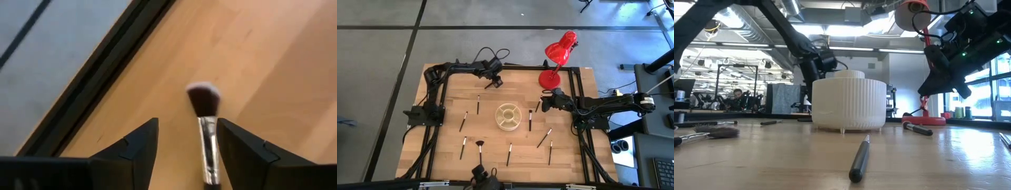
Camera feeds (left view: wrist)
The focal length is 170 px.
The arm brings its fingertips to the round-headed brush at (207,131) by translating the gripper 1.7cm right, 1.1cm down and 1.2cm forward.
